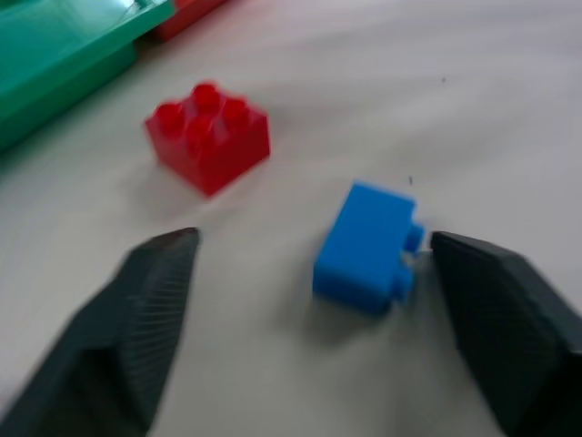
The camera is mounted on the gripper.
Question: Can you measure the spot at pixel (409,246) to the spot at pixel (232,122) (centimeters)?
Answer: Close to 7.2 cm.

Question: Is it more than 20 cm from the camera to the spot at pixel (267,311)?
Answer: no

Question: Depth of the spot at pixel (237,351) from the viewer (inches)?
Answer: Maybe 3.5 in.

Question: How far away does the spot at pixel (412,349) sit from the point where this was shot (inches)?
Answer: 3.5 in, roughly.

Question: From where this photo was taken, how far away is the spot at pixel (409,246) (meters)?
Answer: The depth is 0.100 m.

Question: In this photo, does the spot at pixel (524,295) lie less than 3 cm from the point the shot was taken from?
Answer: no

